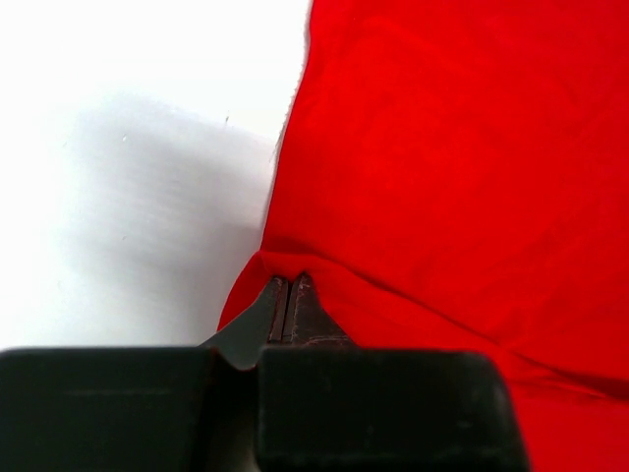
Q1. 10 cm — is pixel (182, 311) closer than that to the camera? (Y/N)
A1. N

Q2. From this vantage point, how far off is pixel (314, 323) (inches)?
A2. 3.7 in

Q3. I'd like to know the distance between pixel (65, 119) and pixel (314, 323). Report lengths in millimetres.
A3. 143 mm

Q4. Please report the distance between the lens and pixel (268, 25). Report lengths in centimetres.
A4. 16.1 cm

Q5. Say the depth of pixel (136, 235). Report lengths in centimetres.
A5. 17.9 cm

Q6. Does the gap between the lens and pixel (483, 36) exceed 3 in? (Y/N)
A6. Y

